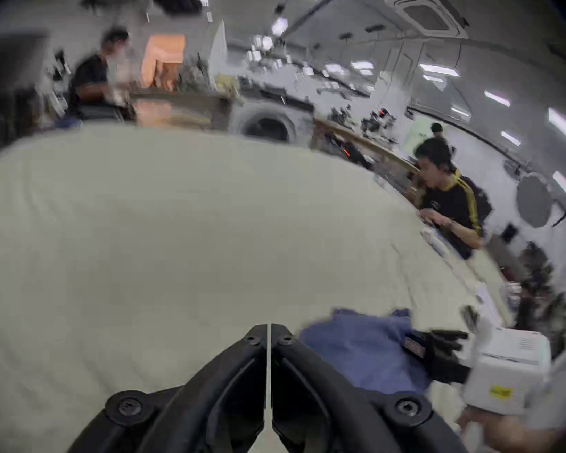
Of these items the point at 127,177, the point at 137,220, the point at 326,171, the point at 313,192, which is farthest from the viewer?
the point at 326,171

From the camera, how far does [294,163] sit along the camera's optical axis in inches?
28.48

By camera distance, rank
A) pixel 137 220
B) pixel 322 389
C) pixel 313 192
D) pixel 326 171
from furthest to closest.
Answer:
pixel 326 171
pixel 313 192
pixel 137 220
pixel 322 389

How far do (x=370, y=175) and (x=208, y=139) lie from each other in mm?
917

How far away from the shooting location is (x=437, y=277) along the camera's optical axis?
1.432 feet

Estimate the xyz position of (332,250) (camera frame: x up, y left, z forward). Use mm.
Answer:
(-44, -92, 357)

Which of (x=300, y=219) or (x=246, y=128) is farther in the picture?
(x=246, y=128)

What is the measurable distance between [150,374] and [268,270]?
19.3 centimetres

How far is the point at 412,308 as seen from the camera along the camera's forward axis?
31.0 cm

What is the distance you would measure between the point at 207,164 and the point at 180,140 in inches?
9.46

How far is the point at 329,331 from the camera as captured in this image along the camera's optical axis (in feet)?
0.697

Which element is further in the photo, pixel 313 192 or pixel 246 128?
pixel 246 128

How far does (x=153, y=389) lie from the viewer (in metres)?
0.104

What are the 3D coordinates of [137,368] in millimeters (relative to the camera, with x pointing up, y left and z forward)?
(-125, 126, 111)

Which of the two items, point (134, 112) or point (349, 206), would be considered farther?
point (134, 112)

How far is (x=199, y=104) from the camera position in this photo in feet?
4.008

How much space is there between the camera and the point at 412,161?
4093 mm

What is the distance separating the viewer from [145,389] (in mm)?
100

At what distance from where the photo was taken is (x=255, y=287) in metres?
0.237

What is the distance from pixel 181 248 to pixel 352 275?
27.4cm

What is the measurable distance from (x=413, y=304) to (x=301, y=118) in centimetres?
140.8

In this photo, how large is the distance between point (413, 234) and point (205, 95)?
1492 millimetres

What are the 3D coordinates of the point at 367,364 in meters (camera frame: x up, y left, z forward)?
(-0.162, -0.105, 0.186)
